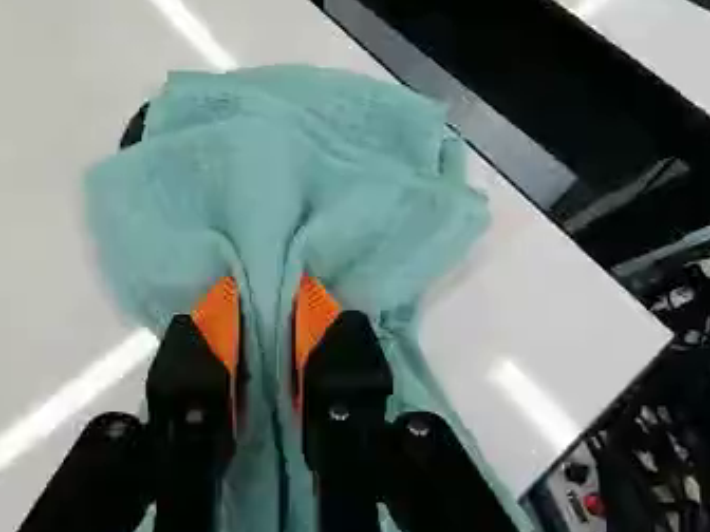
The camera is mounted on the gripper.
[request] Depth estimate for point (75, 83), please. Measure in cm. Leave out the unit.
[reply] 22.6
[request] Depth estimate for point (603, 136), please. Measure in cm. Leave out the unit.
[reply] 28.2
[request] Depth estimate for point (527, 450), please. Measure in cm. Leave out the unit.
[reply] 21.5
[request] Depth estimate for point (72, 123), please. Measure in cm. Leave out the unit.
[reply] 22.0
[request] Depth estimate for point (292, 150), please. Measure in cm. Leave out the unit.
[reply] 19.6
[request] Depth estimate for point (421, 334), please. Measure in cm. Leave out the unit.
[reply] 22.0
